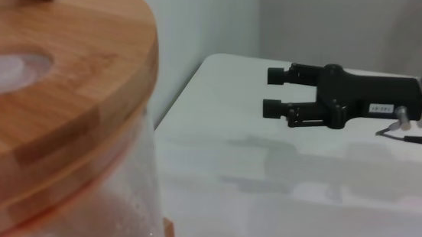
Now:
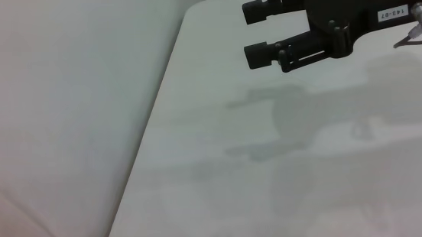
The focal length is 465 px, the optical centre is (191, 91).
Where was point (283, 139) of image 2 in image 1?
[268, 181]
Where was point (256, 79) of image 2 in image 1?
[257, 129]
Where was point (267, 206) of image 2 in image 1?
[244, 228]
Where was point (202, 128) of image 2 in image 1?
[202, 154]
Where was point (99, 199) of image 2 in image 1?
hidden
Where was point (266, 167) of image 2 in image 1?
[250, 199]
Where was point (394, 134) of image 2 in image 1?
[359, 203]
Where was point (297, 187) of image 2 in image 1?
[272, 221]
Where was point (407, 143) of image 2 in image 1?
[367, 212]
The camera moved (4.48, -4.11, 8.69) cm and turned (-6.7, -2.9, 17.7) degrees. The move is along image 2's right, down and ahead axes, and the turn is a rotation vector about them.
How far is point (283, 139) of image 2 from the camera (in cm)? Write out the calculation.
Match in image 1: (268, 181)
Lens distortion: small
Without the rotation = (268, 181) rotated by (6.7, 2.9, -17.7) degrees = (306, 96)
Parallax in y = 96 - 139 = -43 px
Pixels from centre = 96 - 91 = 5 px
Depth = (focal length * move down - pixels from centre * move ahead) / parallax = (465 * (-4.11) - 5 * 8.69) / (-43) = (-1911.15 - 43.45) / (-43) = -1954.6 / (-43) = 45.5 cm
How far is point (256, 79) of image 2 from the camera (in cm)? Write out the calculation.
Match in image 1: (257, 129)
Lens distortion: small
Without the rotation = (257, 129) rotated by (6.7, 2.9, -17.7) degrees = (281, 50)
Parallax in y = 50 - 79 = -29 px
Pixels from centre = 50 - 91 = -41 px
Depth = (focal length * move down - pixels from centre * move ahead) / parallax = (465 * (-4.11) - (-41) * 8.69) / (-29) = (-1911.15 - (-356.29)) / (-29) = -1554.86 / (-29) = 53.6 cm
